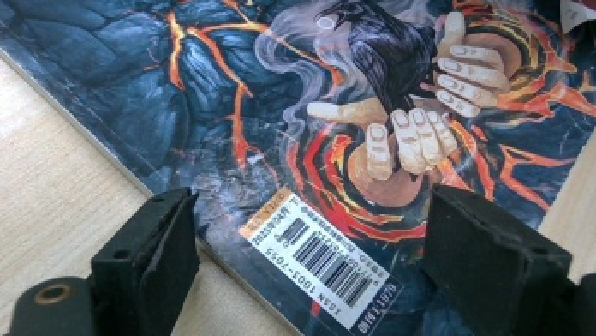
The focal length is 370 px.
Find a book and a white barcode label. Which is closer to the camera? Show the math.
Book: pixel (206, 76), depth: about 13.0 cm
White barcode label: pixel (336, 275), depth: about 9.3 cm
Depths: 9.3 < 13.0
Closer to the camera: white barcode label
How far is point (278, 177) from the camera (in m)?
0.10
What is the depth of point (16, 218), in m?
0.11
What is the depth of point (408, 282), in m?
0.09
